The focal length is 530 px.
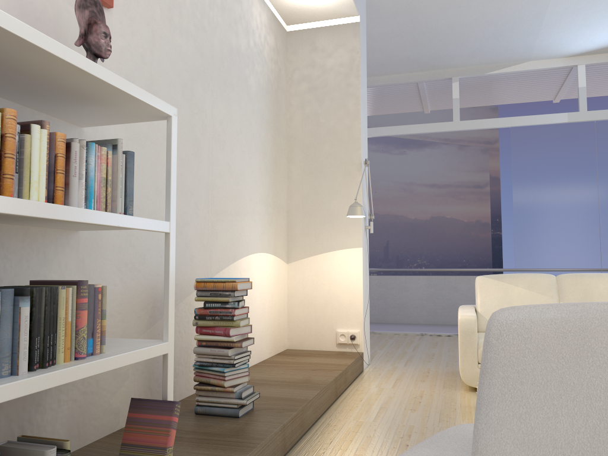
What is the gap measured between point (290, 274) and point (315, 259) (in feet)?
0.93

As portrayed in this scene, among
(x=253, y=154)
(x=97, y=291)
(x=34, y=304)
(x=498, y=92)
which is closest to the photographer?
(x=34, y=304)

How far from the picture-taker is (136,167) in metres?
2.64

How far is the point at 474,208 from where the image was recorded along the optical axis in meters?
13.4

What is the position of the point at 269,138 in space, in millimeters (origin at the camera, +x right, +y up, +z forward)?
(-298, 772, 4519)

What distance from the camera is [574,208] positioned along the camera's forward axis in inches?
261

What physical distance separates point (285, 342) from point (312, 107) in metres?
2.19

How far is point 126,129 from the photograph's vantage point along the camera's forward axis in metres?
2.56

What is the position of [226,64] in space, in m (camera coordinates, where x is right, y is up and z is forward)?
(-0.55, 1.15, 3.71)

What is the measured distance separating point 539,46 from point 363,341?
4340 millimetres

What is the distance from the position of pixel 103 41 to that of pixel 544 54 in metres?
6.22

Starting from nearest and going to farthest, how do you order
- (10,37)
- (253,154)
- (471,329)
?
(10,37)
(471,329)
(253,154)

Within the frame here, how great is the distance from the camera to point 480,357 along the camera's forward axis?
3.84 m

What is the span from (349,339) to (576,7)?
4135 mm

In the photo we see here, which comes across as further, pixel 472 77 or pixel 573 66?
pixel 472 77

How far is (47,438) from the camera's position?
163 centimetres

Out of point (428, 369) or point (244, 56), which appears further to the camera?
point (428, 369)

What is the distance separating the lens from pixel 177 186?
9.91 ft

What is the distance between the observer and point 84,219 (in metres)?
1.59

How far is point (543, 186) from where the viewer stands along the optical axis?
674cm

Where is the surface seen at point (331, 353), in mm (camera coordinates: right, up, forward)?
(235, -1094, 4588)

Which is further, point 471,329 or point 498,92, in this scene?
point 498,92

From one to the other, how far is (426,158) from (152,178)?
430 inches
